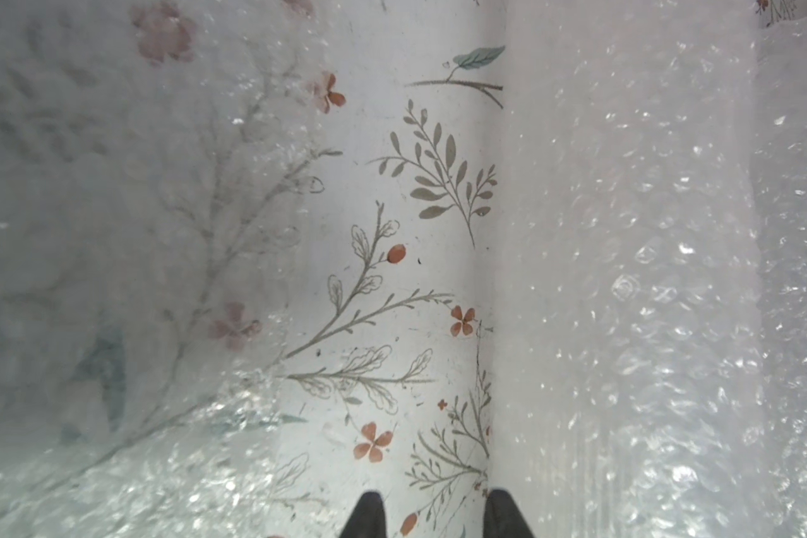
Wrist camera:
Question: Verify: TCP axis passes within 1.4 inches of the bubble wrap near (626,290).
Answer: No.

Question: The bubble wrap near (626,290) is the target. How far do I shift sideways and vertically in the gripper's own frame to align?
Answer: Right 0.050 meters, up 0.032 meters.

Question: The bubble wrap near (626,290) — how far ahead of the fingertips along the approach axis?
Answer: About 0.038 meters.

